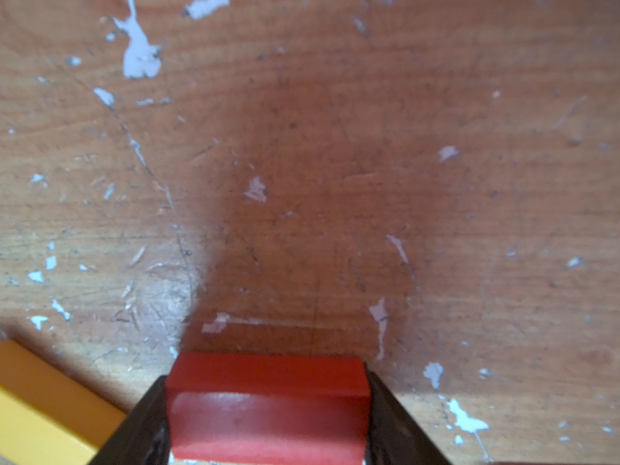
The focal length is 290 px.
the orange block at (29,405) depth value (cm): 8
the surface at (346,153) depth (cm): 8
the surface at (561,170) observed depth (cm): 8
